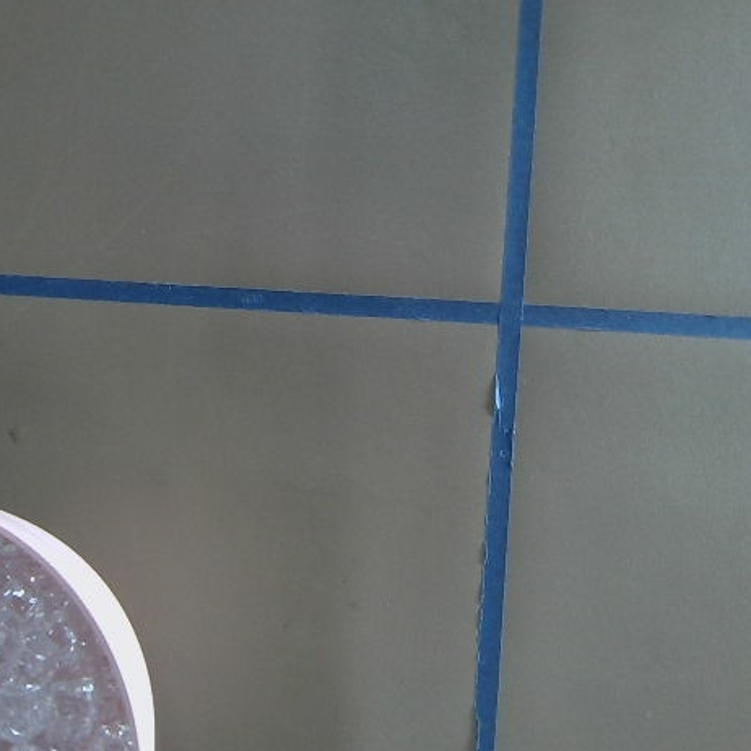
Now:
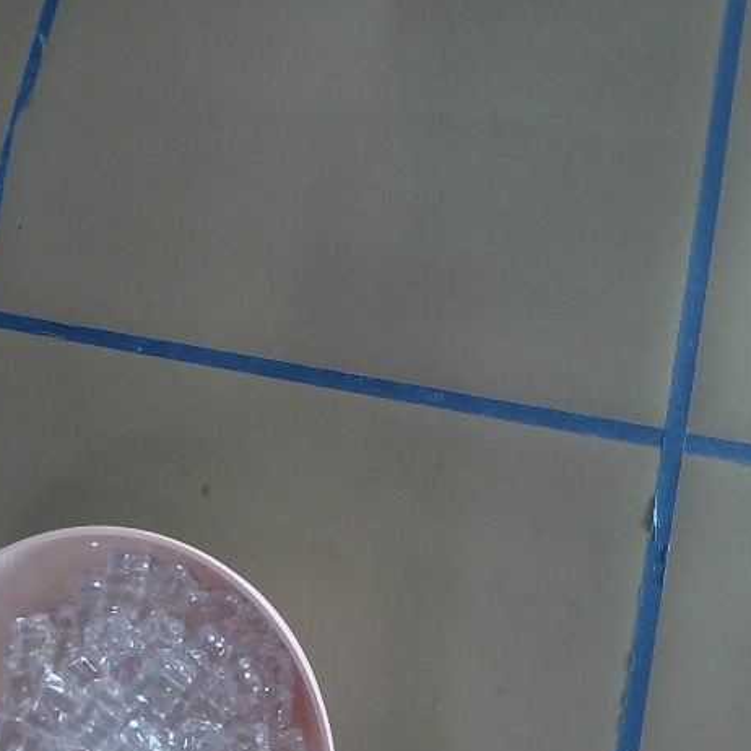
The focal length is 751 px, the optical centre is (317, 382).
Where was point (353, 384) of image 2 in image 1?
[161, 295]
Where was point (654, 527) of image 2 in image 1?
[497, 410]
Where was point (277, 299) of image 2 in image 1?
[66, 209]
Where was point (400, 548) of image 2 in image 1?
[232, 468]
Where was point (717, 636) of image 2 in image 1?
[571, 516]
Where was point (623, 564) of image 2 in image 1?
[468, 454]
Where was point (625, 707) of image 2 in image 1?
[482, 604]
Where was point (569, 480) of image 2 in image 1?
[404, 371]
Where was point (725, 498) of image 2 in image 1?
[569, 369]
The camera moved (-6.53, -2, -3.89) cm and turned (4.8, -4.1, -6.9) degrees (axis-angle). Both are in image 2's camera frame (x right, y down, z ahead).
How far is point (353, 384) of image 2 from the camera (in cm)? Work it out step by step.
In image 1: (161, 295)
Lens distortion: small
Without the rotation = (161, 295) rotated by (-4.8, 4.1, 6.9) degrees = (225, 344)
Parallax in x = 225 − 353 = -128 px
Pixels from centre = 225 − 317 = -92 px
Depth = (focal length × move right − pixels from centre × move ahead) / parallax = (751 × (-6.53) − (-92) × (-3.89)) / (-128) = (-4904.03 − 357.88) / (-128) = -5261.91 / (-128) = 41.1 cm
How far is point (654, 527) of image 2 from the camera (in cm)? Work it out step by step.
In image 1: (497, 410)
Lens distortion: small
Without the rotation = (497, 410) rotated by (-4.8, 4.1, 6.9) degrees = (548, 500)
Parallax in x = 548 − 654 = -106 px
Pixels from centre = 548 − 317 = 231 px
Depth = (focal length × move right − pixels from centre × move ahead) / parallax = (751 × (-6.53) − 231 × (-3.89)) / (-106) = (-4904.03 − (-898.59)) / (-106) = -4005.44 / (-106) = 37.8 cm
